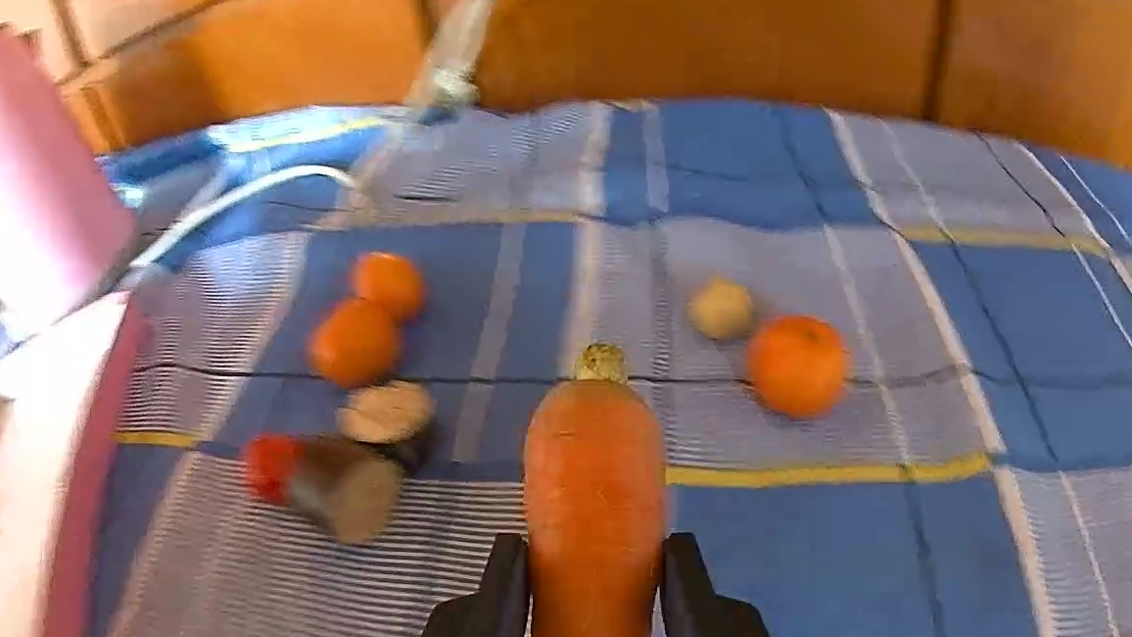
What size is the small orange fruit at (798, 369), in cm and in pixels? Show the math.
Physical size ~ 3.8 cm
Opposite edges: (798, 316), (798, 417)
Apparent size = 417 - 316 = 101 px
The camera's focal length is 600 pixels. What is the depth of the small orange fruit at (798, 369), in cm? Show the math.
Distance = focal length * physical size / apparent size = 600 * 3.8 / 101 = 22.6 cm
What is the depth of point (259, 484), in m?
0.21
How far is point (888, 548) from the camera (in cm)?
18.5
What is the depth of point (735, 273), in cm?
28.5
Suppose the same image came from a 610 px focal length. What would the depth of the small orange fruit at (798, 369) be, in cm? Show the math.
Distance = focal length * physical size / apparent size = 610 * 3.8 / 101 = 23.0 cm
